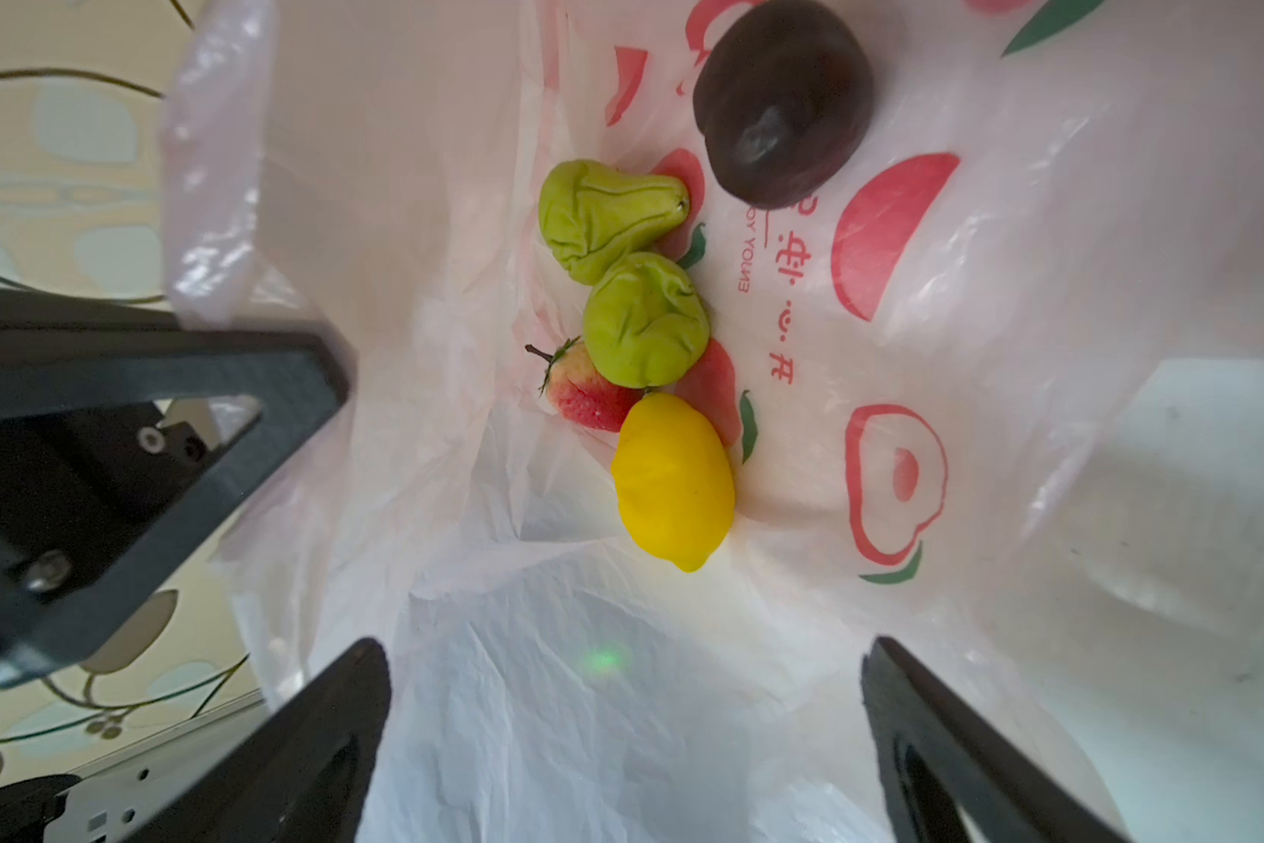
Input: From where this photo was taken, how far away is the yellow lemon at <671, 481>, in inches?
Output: 10.0 in
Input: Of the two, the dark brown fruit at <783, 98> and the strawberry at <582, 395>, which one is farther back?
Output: the strawberry
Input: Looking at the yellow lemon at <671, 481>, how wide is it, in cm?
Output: 6.7 cm
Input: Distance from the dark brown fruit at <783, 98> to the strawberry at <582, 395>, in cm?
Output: 17.5 cm
